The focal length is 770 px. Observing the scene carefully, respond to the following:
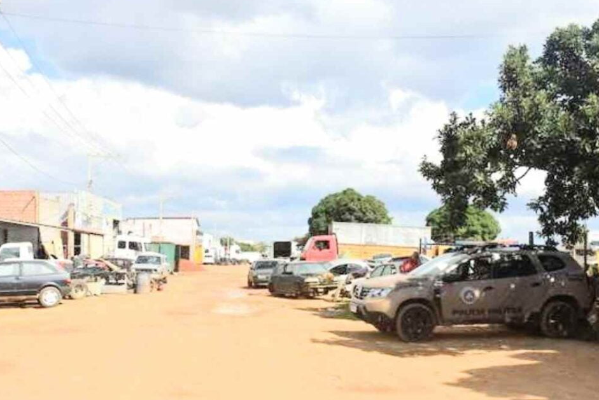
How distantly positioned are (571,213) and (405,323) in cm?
556

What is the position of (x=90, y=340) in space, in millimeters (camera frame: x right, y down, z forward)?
(-3939, 2649, 14337)

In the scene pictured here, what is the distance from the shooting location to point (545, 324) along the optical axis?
15.0m

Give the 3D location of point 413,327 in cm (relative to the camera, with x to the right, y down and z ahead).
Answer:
(213, 239, 1437)

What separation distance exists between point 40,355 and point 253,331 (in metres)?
5.08

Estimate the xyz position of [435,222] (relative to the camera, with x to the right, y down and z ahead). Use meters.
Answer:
(13.56, 2.27, 77.20)

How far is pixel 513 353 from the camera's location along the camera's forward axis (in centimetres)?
1304

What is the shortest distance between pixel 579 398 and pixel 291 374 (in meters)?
3.63

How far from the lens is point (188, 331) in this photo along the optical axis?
16.0 metres

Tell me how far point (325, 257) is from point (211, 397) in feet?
100

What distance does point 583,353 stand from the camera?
13.0 meters

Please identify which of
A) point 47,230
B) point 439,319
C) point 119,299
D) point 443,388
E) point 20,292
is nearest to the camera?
point 443,388

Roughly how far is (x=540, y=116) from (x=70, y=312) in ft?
46.2

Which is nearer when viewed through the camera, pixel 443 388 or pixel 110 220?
pixel 443 388

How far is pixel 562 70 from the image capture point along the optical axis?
52.8 feet

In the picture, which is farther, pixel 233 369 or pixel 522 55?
pixel 522 55

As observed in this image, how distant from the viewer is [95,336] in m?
15.0

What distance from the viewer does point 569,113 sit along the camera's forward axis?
14798mm

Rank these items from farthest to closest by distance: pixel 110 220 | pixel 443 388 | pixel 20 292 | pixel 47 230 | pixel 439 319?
1. pixel 110 220
2. pixel 47 230
3. pixel 20 292
4. pixel 439 319
5. pixel 443 388

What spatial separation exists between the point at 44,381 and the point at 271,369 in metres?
3.07

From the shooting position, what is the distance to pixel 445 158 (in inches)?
683

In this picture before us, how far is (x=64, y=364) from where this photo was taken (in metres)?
11.2

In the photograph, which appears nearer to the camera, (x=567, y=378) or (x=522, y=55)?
(x=567, y=378)
